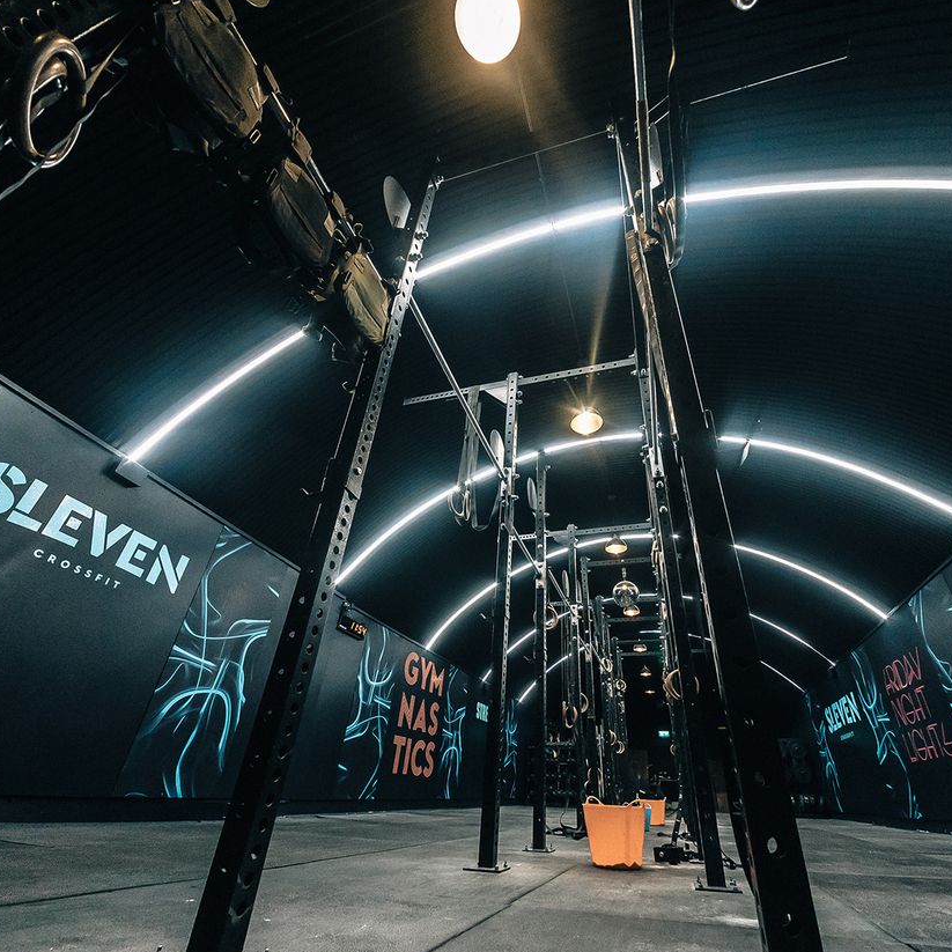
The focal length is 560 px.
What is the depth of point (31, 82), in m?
1.361
